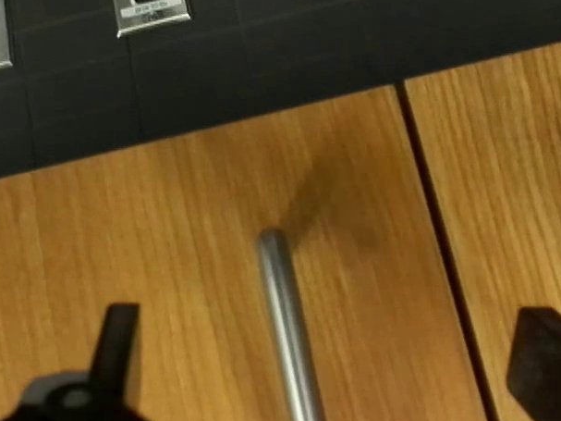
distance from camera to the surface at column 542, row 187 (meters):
0.23
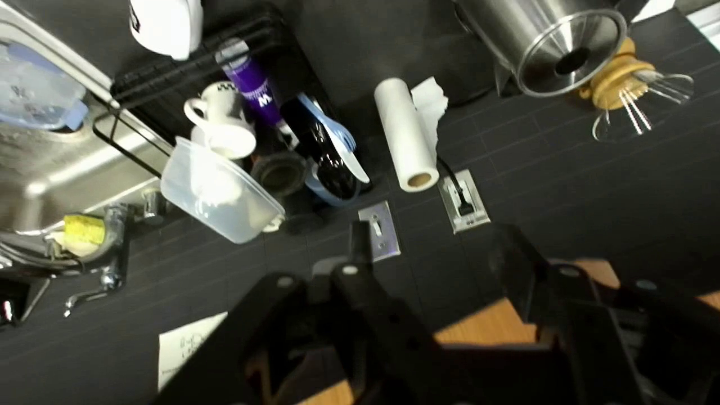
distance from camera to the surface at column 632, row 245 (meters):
0.62
